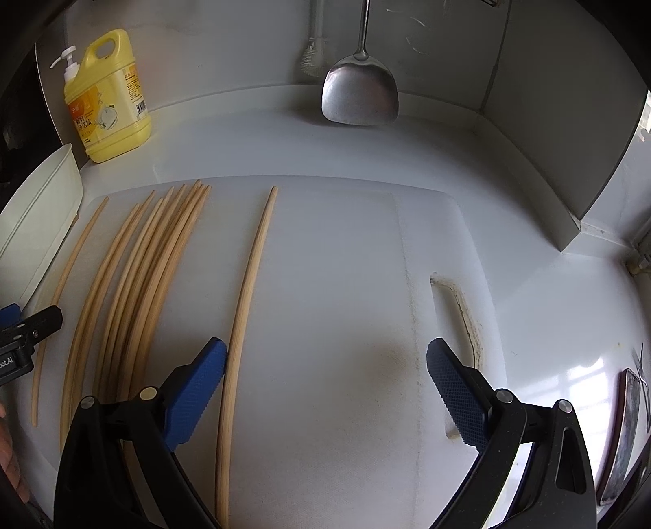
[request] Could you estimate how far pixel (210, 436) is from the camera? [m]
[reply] Around 0.091 meters
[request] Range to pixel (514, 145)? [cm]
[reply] Around 23.7 centimeters
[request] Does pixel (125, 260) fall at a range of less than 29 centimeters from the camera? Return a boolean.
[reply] True
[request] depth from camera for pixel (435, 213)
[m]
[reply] Around 0.177 meters
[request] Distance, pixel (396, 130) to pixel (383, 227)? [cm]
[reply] Around 20.0 centimeters
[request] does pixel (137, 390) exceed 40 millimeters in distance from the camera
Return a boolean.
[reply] True
